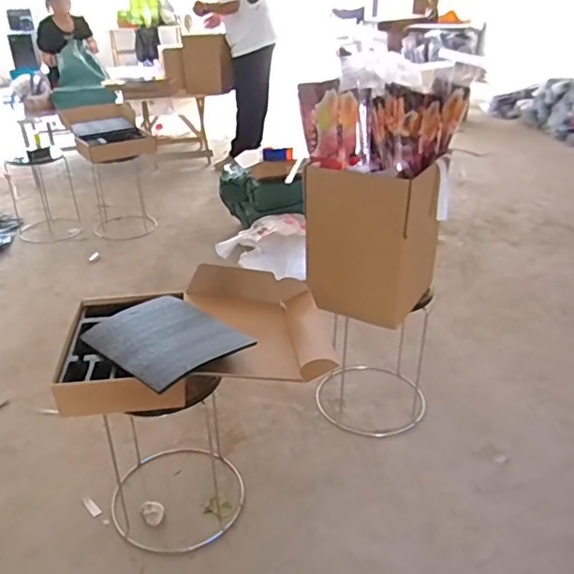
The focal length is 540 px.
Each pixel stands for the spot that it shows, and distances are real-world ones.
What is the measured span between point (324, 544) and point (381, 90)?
1117 millimetres

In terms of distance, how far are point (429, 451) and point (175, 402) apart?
84.0 cm

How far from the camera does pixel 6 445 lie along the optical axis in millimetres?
1615

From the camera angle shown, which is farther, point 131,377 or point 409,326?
point 409,326

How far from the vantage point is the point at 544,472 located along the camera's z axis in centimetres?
149.2

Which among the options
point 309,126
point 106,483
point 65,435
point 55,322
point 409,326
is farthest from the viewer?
point 55,322

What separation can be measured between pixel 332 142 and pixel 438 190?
0.907 ft

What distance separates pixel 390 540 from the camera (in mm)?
1345

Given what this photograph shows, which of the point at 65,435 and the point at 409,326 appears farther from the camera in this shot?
the point at 409,326

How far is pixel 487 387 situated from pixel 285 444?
0.71 meters

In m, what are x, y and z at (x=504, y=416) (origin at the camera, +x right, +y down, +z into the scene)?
(0.672, 0.409, 1.696)

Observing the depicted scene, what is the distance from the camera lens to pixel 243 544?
4.264ft

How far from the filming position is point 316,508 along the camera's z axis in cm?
141.4

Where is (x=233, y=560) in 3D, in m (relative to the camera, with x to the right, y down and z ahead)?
(-0.131, 0.662, 1.257)

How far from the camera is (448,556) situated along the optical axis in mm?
1307

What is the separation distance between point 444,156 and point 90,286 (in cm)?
180.4

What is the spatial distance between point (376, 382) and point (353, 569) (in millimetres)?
679

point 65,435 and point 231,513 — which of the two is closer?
point 231,513

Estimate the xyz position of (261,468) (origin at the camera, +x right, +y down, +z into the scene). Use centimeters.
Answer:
(-7.6, 52.9, 152.9)

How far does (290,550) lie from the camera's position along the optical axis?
1300 millimetres

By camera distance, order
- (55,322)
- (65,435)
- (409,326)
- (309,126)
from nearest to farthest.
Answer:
(309,126)
(65,435)
(409,326)
(55,322)

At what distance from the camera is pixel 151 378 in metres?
1.04

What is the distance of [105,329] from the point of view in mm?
1247
